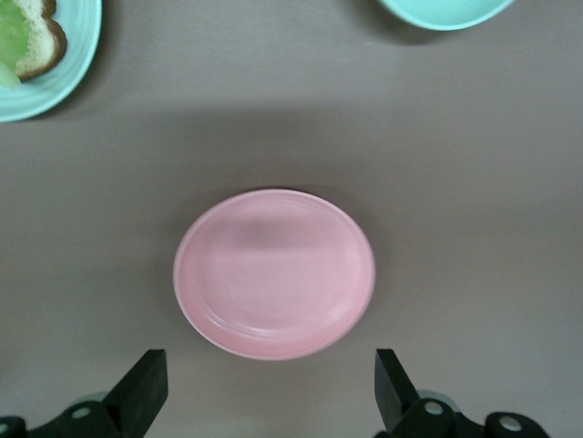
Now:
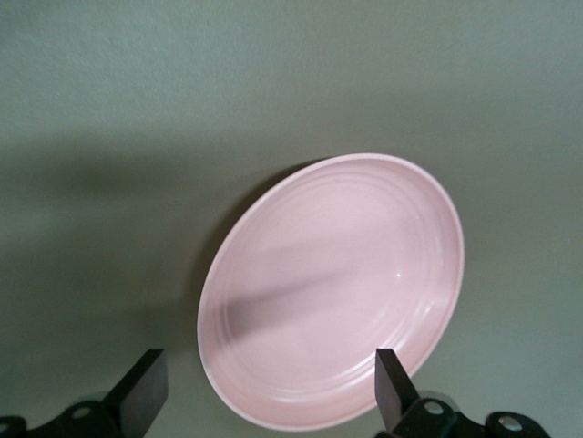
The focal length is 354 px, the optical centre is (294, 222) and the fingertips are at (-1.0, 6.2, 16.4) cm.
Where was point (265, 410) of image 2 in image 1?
[205, 325]
